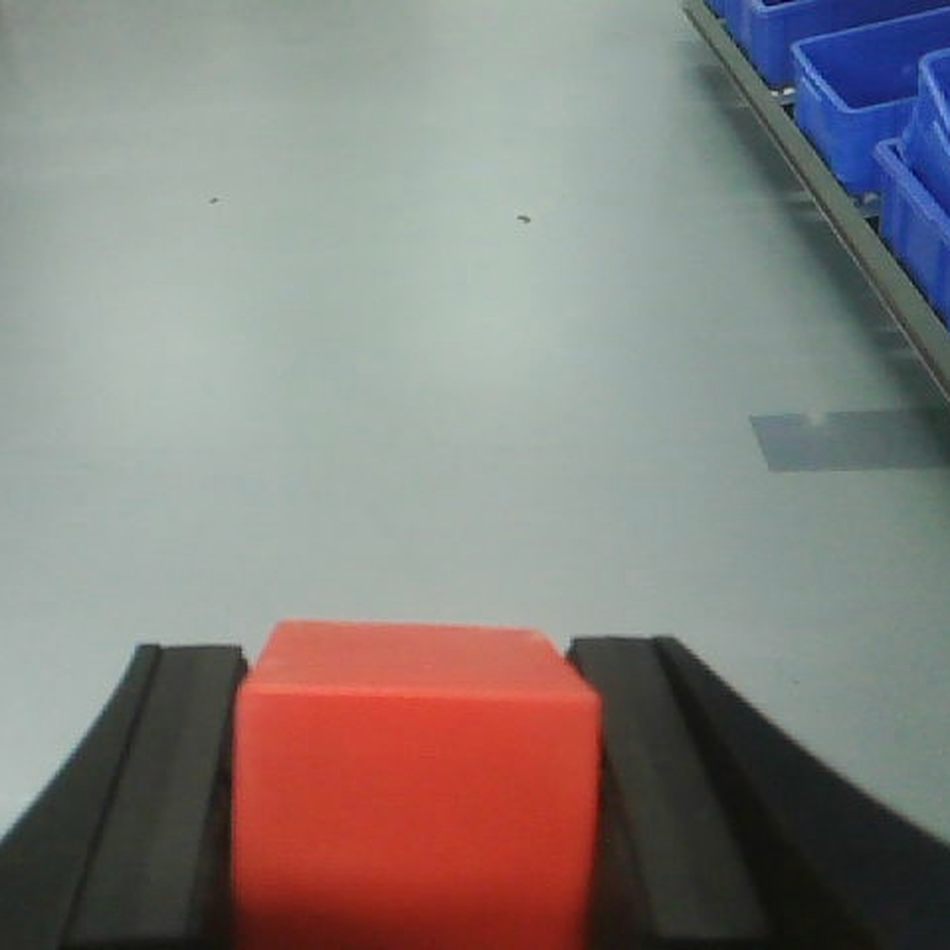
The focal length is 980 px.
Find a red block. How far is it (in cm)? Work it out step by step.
Location: (414, 794)
Edge pixels: (234, 785), (600, 785)
Apparent size = 600 - 234 = 366 px
Physical size ≈ 3.2 cm
Distance = focal length * physical size / apparent size = 980 * 3.2 / 366 = 8.6 cm
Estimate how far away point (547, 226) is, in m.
2.10
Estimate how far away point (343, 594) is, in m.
1.37
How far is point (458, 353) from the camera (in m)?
1.79
